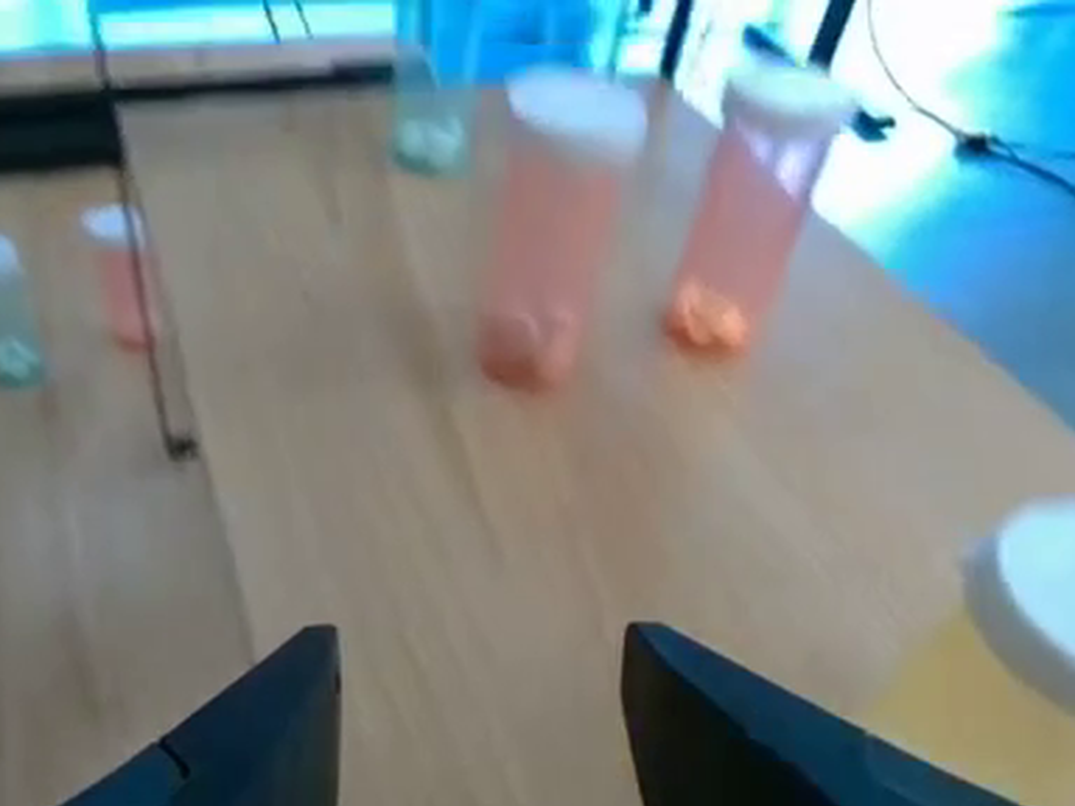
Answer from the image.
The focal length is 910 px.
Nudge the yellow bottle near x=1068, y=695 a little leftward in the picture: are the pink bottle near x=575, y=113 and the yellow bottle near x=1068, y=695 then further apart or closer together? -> closer together
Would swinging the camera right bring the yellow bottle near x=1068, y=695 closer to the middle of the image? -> yes
